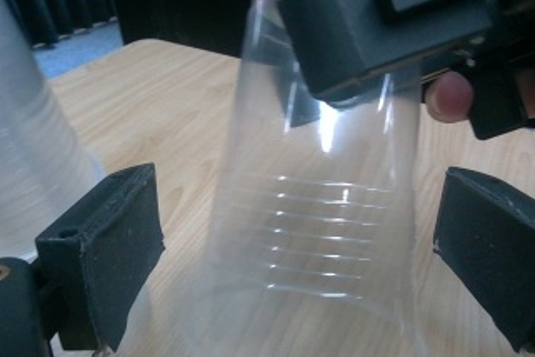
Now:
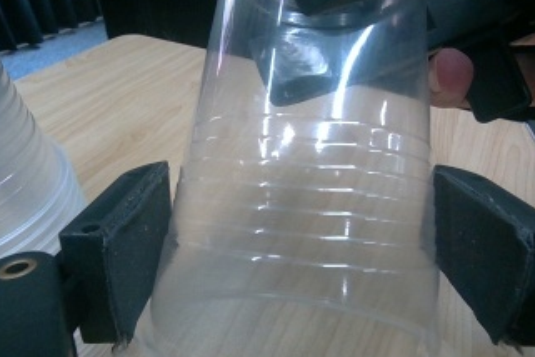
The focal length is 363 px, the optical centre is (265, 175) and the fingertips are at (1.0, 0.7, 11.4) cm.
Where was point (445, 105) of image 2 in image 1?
[450, 122]
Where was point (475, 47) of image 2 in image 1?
[476, 71]
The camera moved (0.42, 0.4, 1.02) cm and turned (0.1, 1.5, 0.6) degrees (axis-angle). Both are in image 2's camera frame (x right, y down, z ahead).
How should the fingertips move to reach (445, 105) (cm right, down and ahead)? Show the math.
Match in image 1: (450, 122)
Lens distortion: small
Corrected for the turn = (450, 122) rotated by (-0.1, -1.5, -0.6) degrees = (438, 121)
Shift in y = 121 - 105 = 16 px
Pixels from centre = 121 - 175 = -54 px
Depth = (focal length × move down - pixels from centre × move ahead) / shift = (363 × 0.4 - (-54) × 1.02) / 16 = (145.2 - (-55.08)) / 16 = 200.28 / 16 = 12.5 cm
Right of the camera = (x - centre x) × depth / focal length = (445 - 265) × 12.5 / 363 = 6.2 cm
Down from the camera = (y - centre y) × depth / focal length = (105 - 175) × 12.5 / 363 = -2.4 cm
From the fingertips = (right, down, depth) - fingertips = (6.2, -2.4, 12.5) - (1.0, 0.7, 11.4) = (5.2, -3.1, 1.1) cm
Is that point where the fingertips would close? no
